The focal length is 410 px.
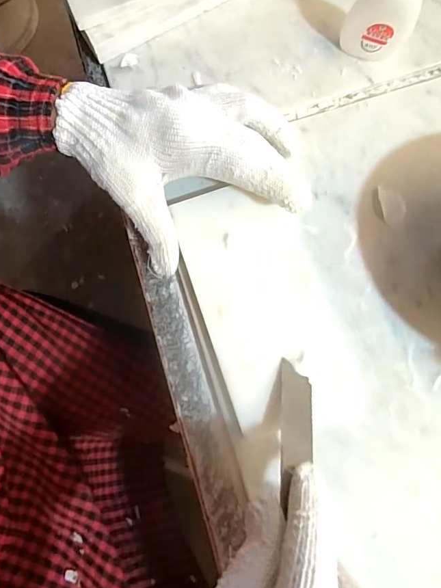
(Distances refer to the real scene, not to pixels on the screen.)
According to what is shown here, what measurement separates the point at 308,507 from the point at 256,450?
2.09 inches

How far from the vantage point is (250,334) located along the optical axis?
0.266 metres

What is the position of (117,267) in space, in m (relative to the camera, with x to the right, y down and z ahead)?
(-0.276, -0.083, 1.064)

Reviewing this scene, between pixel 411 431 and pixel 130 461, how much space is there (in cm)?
35.8

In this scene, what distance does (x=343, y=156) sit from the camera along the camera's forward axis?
11.43 inches

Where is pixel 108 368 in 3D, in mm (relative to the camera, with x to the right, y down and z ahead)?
(-113, 66, 418)

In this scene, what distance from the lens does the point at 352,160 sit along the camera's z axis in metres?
0.290

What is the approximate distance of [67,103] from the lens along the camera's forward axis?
0.230 m

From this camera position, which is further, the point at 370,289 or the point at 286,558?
the point at 370,289

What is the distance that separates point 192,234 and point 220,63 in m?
0.144

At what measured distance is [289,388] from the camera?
26.1cm

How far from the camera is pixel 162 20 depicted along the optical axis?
28.3 cm

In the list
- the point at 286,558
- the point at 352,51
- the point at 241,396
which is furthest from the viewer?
the point at 352,51

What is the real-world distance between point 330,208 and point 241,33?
16.0 centimetres

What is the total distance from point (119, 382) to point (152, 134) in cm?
26.8

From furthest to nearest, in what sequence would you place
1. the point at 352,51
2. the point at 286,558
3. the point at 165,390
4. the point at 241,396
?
the point at 165,390
the point at 352,51
the point at 241,396
the point at 286,558

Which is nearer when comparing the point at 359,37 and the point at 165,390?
the point at 359,37

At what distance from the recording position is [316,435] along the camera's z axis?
10.72 inches

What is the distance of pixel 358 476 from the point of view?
0.271m

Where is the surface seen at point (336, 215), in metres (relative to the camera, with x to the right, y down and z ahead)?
(0.078, -0.058, 0.286)

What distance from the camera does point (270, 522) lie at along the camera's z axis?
0.226 meters

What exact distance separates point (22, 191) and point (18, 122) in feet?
3.156
